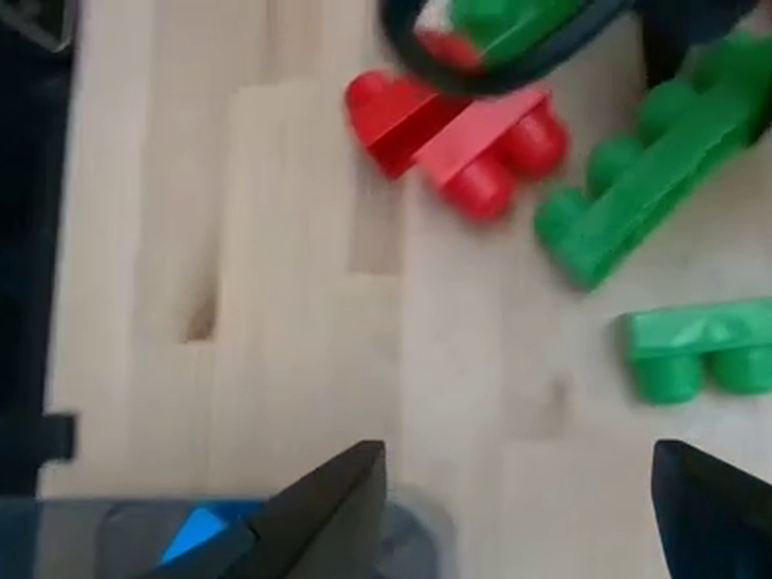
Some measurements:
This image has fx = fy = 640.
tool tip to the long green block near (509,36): 22.7 centimeters
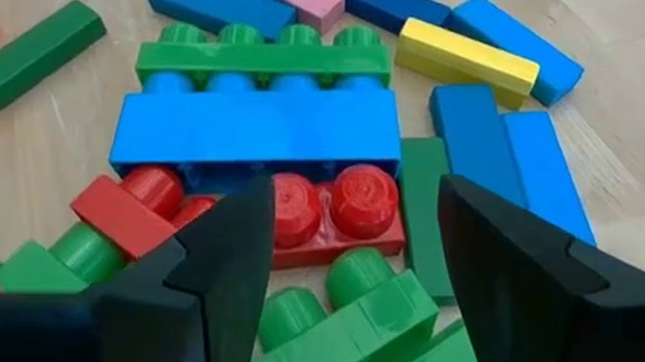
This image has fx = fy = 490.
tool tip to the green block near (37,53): 23.3 centimeters
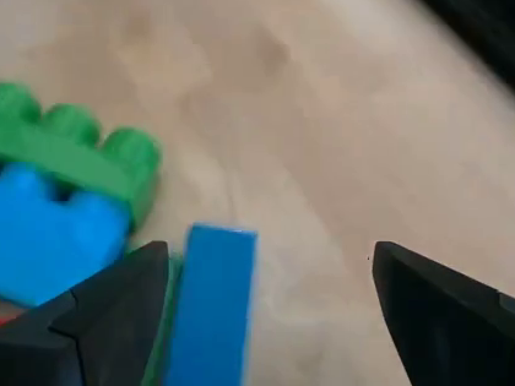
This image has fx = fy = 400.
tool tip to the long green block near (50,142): 11.2 centimeters
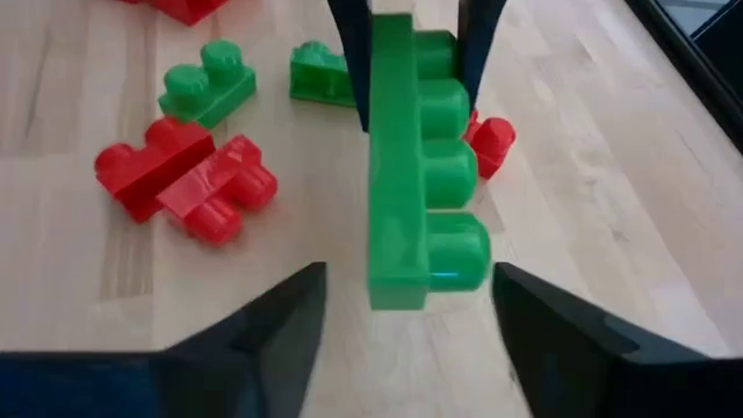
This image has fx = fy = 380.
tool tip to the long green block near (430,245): 1.1 centimeters
